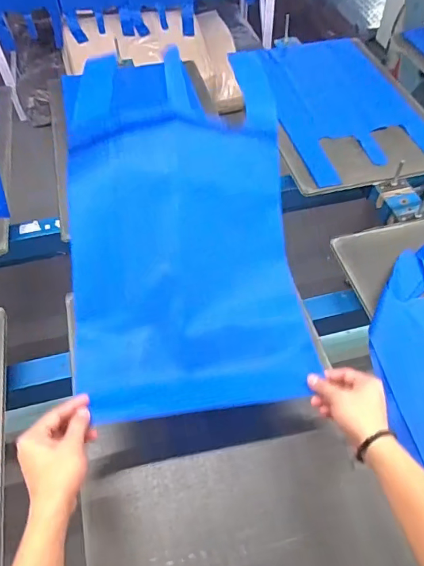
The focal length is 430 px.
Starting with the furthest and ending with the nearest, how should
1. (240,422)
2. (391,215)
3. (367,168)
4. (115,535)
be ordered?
(367,168)
(391,215)
(240,422)
(115,535)

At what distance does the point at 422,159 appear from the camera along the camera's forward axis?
3.244 feet

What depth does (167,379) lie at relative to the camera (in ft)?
1.928

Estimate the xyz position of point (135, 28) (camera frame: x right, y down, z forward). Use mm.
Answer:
(-387, -1283, 2303)

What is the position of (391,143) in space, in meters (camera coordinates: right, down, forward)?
(0.425, -0.327, 1.043)

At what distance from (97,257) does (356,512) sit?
1.621 feet

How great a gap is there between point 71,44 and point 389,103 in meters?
1.829

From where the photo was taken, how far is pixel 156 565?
0.521 m

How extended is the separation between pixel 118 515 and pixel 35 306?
569 millimetres

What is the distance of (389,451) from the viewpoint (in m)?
0.458

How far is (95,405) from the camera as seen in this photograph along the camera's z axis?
1.855ft

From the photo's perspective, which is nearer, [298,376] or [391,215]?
[298,376]

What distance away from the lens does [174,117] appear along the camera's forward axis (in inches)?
25.53

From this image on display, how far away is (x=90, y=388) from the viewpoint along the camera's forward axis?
57.5cm

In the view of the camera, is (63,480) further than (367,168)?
No

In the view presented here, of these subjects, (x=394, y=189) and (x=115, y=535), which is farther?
(x=394, y=189)

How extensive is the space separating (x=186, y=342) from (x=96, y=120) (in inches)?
13.84

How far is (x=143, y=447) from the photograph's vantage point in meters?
0.625

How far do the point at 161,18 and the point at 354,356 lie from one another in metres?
2.095

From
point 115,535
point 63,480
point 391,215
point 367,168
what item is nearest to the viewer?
point 63,480

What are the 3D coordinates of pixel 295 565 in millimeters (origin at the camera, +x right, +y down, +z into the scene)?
(106, 356, 522)

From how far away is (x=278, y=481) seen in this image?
1.880 ft

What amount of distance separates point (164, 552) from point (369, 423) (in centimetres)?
30.5
